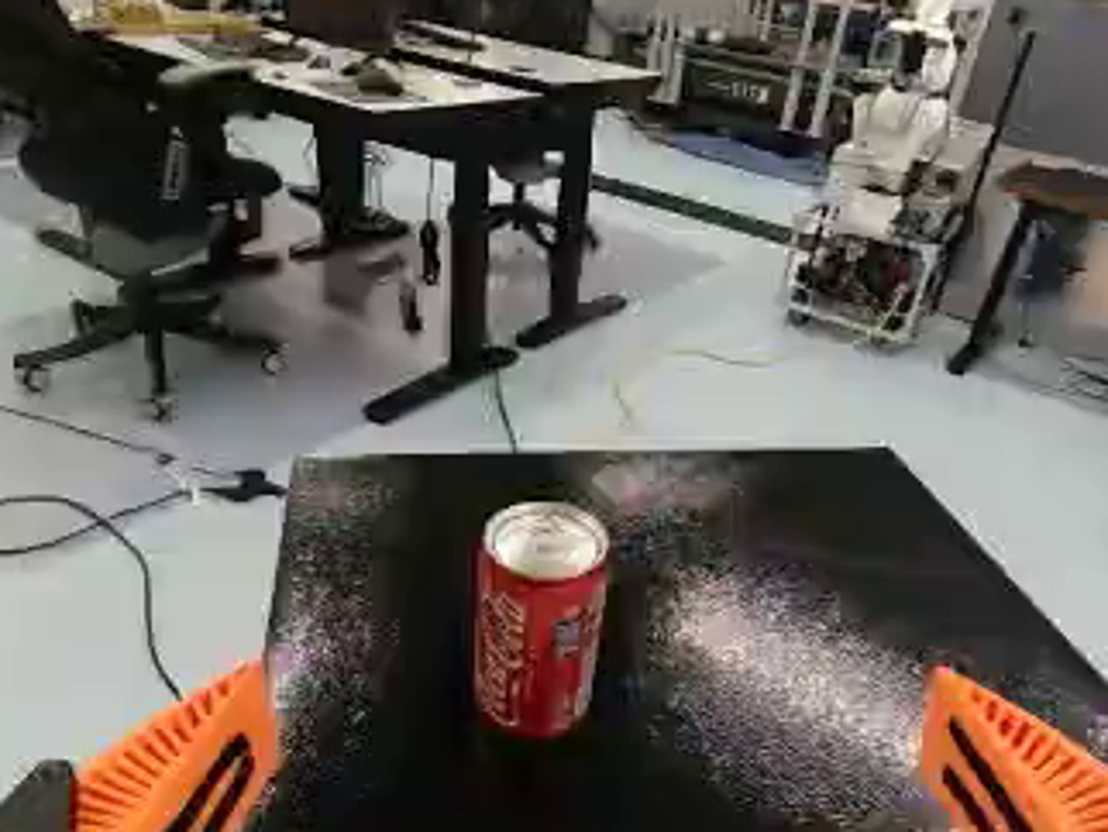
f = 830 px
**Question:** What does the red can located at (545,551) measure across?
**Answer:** 0.056 m

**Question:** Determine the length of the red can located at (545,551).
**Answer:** 0.115 m

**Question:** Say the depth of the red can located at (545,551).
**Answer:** 0.356 m

